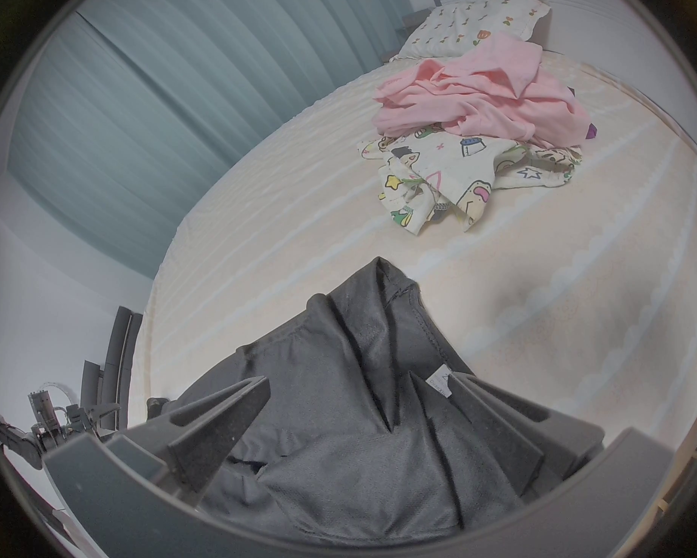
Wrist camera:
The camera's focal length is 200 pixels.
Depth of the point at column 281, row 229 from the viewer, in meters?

roughly 0.31 meters

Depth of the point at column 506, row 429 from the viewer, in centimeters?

roughly 4 centimeters

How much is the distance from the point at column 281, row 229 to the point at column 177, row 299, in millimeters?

roughly 431 millimeters

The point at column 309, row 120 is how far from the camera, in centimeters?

roughly 61 centimeters

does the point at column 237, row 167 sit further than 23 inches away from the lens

yes

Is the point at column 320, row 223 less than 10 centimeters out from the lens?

no

